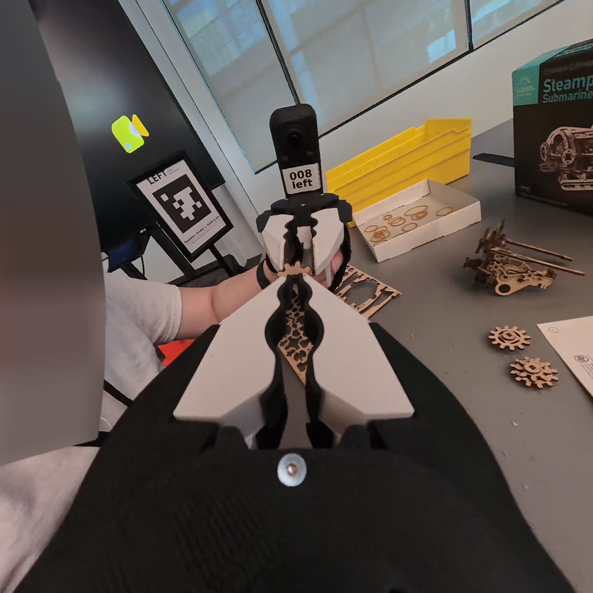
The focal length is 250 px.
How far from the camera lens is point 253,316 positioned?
0.099 meters

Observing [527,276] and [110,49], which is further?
[110,49]

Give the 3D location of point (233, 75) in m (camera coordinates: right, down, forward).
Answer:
(-0.584, -2.064, 2.324)

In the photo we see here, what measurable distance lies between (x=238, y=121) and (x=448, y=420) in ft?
10.186

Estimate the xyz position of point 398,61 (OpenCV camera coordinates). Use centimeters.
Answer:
(92.1, -212.2, 225.1)

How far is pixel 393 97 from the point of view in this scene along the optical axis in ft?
7.685

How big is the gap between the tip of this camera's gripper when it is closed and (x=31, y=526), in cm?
29.4

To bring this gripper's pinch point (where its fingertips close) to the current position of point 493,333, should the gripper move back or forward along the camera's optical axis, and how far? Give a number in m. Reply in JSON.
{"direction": "forward", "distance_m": 0.089}

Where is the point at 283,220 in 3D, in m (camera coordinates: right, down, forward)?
(-0.011, -0.069, 0.228)

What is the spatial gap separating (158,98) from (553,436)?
1.695 m

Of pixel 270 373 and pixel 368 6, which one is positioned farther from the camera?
pixel 368 6

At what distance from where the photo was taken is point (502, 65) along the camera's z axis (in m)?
2.191

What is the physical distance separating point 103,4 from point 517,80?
1.605m

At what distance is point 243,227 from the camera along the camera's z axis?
289.2cm

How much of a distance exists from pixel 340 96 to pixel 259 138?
87.9 centimetres

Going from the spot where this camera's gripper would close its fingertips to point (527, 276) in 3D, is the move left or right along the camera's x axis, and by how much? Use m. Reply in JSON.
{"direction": "right", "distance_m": 0.237}

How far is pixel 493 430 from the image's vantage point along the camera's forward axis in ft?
0.641

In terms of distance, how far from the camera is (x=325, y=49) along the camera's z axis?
7.283 ft

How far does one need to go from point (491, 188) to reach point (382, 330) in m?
0.520

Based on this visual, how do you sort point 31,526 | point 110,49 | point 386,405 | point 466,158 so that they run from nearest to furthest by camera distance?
1. point 386,405
2. point 31,526
3. point 466,158
4. point 110,49

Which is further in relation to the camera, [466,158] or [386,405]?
[466,158]

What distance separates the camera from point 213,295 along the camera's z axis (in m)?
0.475

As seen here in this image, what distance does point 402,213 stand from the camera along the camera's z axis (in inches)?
20.87

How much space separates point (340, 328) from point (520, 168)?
0.462 meters

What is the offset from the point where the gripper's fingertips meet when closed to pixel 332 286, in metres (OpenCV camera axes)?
(0.044, 0.001, 0.139)

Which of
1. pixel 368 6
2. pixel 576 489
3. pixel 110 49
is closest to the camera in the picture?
pixel 576 489

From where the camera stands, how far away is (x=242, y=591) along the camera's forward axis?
3.7 cm
